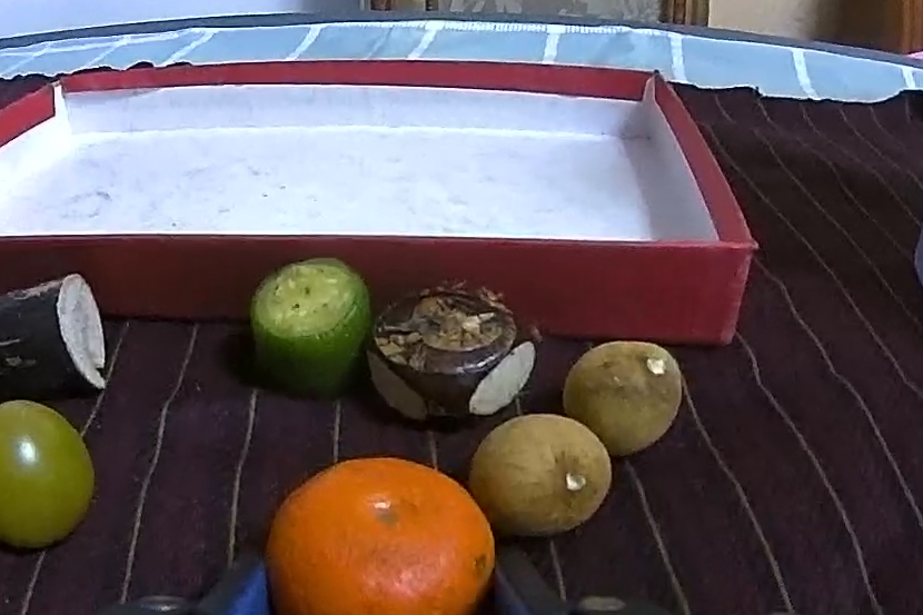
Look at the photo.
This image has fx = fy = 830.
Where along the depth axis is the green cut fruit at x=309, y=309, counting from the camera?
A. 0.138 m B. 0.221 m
B. 0.221 m
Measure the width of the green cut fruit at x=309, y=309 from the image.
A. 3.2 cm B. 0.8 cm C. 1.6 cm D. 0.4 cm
A. 3.2 cm
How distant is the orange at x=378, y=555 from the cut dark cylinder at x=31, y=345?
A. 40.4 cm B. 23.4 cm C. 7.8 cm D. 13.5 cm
D. 13.5 cm
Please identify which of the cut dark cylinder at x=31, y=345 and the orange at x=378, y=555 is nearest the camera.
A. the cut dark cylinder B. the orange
B. the orange
